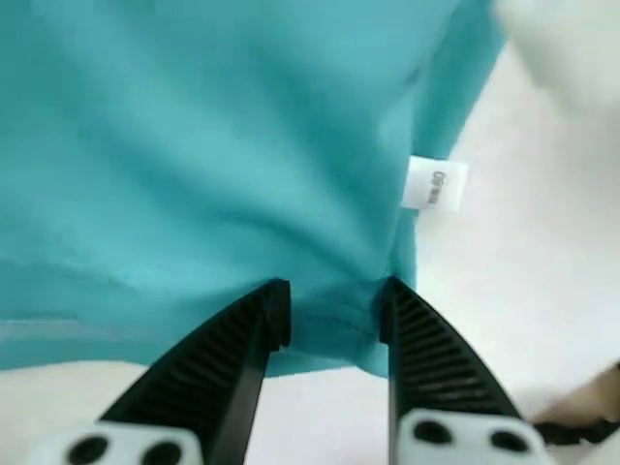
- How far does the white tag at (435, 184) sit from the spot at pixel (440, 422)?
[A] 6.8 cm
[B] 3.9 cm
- A
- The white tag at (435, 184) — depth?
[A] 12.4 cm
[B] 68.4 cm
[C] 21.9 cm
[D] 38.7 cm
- A
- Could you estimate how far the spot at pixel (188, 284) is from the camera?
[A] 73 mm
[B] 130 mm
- B
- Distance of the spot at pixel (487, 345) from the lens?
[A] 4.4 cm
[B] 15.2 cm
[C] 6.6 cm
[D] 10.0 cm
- B
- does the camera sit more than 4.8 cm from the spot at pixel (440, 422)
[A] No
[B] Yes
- B
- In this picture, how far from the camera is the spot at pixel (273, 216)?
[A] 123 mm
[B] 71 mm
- A
